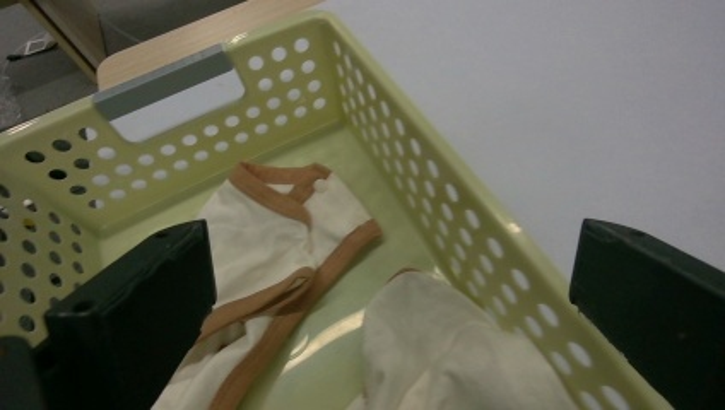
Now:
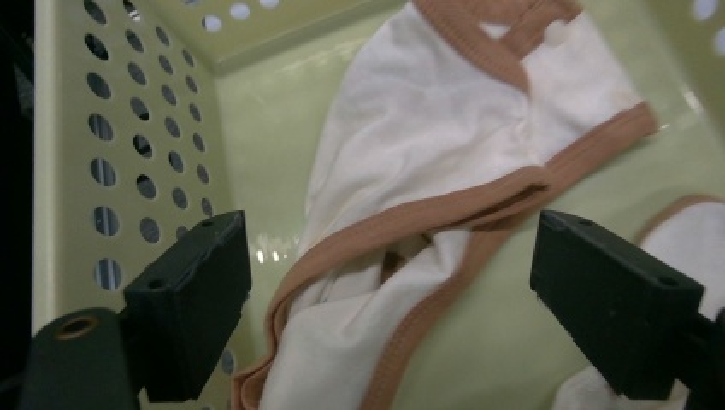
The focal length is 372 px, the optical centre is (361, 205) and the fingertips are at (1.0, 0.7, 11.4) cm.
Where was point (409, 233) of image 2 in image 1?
[224, 326]
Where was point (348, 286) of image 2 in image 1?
[187, 372]
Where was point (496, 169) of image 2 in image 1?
[287, 273]
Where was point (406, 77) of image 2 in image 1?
[230, 223]
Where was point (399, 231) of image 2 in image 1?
[217, 326]
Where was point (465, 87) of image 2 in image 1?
[269, 225]
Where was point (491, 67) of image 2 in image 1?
[283, 210]
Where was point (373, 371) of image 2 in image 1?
out of view
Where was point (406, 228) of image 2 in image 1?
[221, 323]
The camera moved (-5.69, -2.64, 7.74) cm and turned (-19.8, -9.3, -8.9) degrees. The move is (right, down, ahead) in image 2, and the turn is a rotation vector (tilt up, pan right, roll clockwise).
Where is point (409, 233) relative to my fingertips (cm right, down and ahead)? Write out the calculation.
Match in image 1: (224, 326)
Lens distortion: small
With the camera's turn undone = (224, 326) rotated by (19.8, 9.3, 8.9) degrees = (288, 175)
Parallax in x = 288 - 409 = -121 px
Pixels from centre = 288 - 361 = -73 px
Depth = (focal length * move right - pixels from centre * move ahead) / parallax = (372 * (-5.69) - (-73) * 7.74) / (-121) = (-2116.68 - (-565.02)) / (-121) = -1551.66 / (-121) = 12.8 cm
Right of the camera = (x - centre x) * depth / focal length = (409 - 361) * 12.8 / 372 = 1.7 cm
Down from the camera = (y - centre y) * depth / focal length = (233 - 205) * 12.8 / 372 = 1.0 cm
From the fingertips = (right, down, depth) - fingertips = (1.7, 1.0, 12.8) - (1.0, 0.7, 11.4) = (0.7, 0.3, 1.4) cm
Is that point where the fingertips would close? maybe
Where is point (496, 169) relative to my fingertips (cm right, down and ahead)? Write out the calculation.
Match in image 1: (287, 273)
Lens distortion: small
With the camera's turn undone = (287, 273) rotated by (19.8, 9.3, 8.9) degrees = (349, 136)
Parallax in x = 349 - 496 = -147 px
Pixels from centre = 349 - 361 = -12 px
Depth = (focal length * move right - pixels from centre * move ahead) / parallax = (372 * (-5.69) - (-12) * 7.74) / (-147) = (-2116.68 - (-92.88)) / (-147) = -2023.8 / (-147) = 13.8 cm
Right of the camera = (x - centre x) * depth / focal length = (496 - 361) * 13.8 / 372 = 5.0 cm
Down from the camera = (y - centre y) * depth / focal length = (169 - 205) * 13.8 / 372 = -1.3 cm
From the fingertips = (right, down, depth) - fingertips = (5.0, -1.3, 13.8) - (1.0, 0.7, 11.4) = (4.0, -2.0, 2.4) cm
Is that point where the fingertips would close? no
